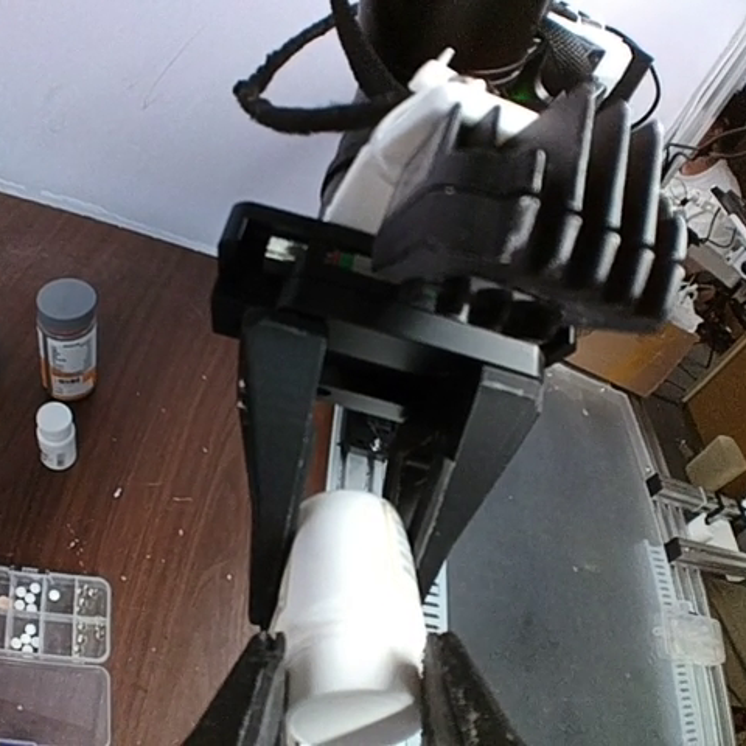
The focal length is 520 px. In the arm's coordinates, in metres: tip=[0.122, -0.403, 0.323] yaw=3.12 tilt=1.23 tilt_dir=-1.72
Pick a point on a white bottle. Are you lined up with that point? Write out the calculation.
White bottle: at (56, 428)
Spot straight below the gripper: below the image
Error right in the image ≈ -0.156 m
Error up in the image ≈ 0.205 m
Image right, in the arm's axes = (cos(yaw), sin(yaw)) = (cos(3.12), sin(3.12)) = (-1.000, 0.022)
Image up, in the arm's axes = (-sin(yaw), cos(yaw)) = (-0.022, -1.000)
Move = error right × image right + error up × image up = -0.156 × (-1.000, 0.022) + 0.205 × (-0.022, -1.000) = (0.151, -0.208) m
New position = tip + move = (0.122, -0.403) + (0.151, -0.208) = (0.273, -0.611) m
Length of the move = √(0.151² + (-0.208)²) = 0.257 m
Lined up (within 0.02 m)? 0.257 ≥ 0.02, so no
